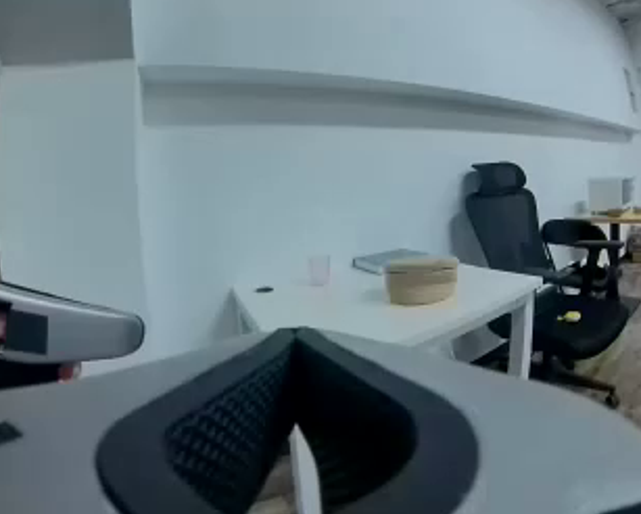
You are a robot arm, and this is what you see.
> Checking: how far is the point at (568, 47) from my camera right now? Measure in m.
1.90
> depth from camera for the point at (293, 155)
Measure in m.
1.14
> What distance separates the point at (493, 251) from the point at (293, 155)? Measure in m.
1.06
> Could you figure out which of the point at (97, 245) and the point at (493, 251) is farther away?
point at (493, 251)
> What's the z-distance of the point at (241, 78) from the camera? Measure in m.
0.93
